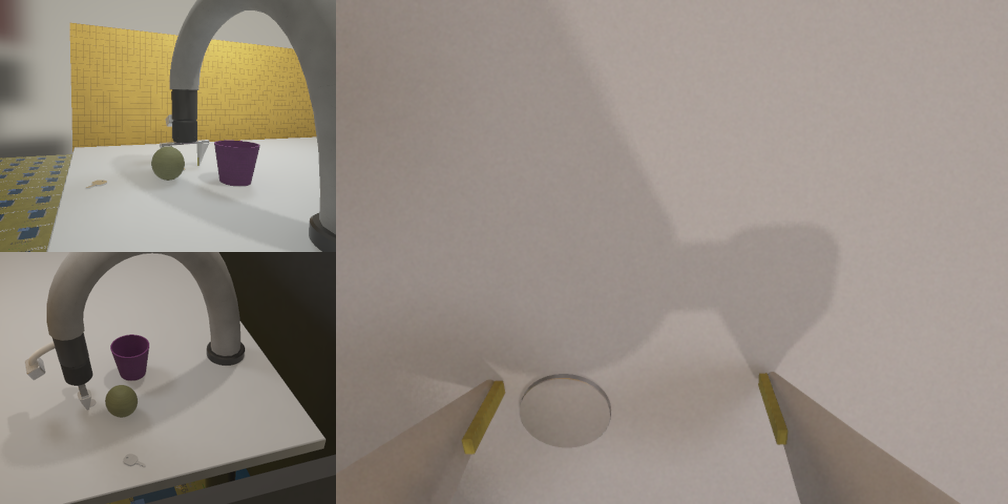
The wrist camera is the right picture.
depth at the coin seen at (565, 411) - 4.6 inches.
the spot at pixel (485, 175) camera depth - 3.7 inches.
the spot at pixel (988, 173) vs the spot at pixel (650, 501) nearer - The spot at pixel (988, 173).
